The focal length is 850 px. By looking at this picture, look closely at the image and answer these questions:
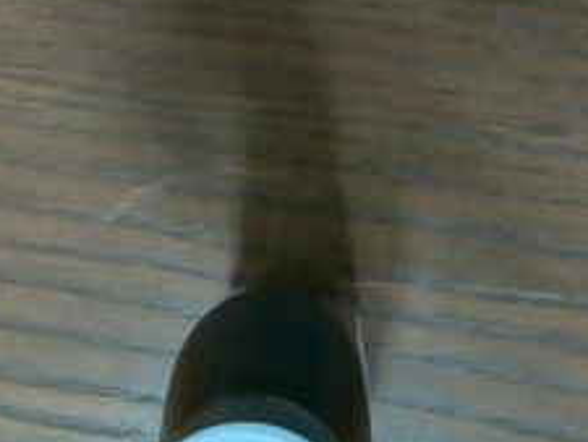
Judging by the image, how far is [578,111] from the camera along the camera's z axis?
191 millimetres

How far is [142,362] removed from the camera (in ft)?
0.654

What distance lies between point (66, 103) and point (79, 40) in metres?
0.015

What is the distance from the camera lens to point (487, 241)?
0.635 ft

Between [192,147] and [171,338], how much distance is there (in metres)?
0.045

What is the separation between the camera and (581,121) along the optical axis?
19.1 cm

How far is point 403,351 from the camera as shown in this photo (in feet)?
0.642

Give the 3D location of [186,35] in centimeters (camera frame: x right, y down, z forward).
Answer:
(-2.4, -4.2, 19.6)

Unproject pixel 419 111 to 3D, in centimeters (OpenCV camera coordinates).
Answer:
(2.8, -2.4, 19.4)

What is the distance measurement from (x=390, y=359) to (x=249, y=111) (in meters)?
0.066

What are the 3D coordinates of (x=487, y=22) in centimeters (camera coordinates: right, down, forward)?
(4.2, -4.3, 19.2)

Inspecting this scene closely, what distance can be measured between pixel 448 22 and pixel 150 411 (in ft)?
0.370

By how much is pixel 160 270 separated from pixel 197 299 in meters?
0.011

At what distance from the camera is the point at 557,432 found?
0.194 m

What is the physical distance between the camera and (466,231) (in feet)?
0.636

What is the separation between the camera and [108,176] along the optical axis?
198 millimetres

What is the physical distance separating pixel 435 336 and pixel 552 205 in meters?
0.039

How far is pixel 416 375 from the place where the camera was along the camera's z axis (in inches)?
7.70
